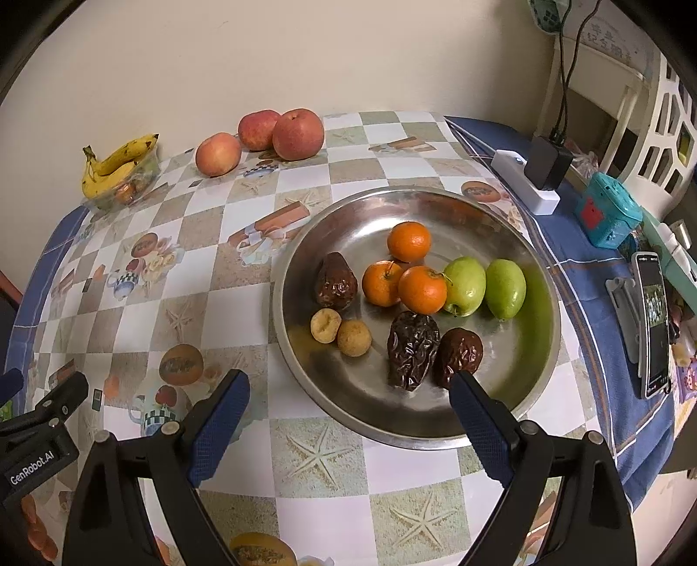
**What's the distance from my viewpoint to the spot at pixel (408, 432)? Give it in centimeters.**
roughly 14.7 centimeters

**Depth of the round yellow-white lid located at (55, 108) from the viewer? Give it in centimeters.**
not in the image

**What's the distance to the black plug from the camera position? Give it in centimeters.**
roughly 23.6 centimeters

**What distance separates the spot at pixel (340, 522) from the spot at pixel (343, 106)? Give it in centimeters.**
roughly 58.7 centimeters

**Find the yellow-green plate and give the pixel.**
not in the image

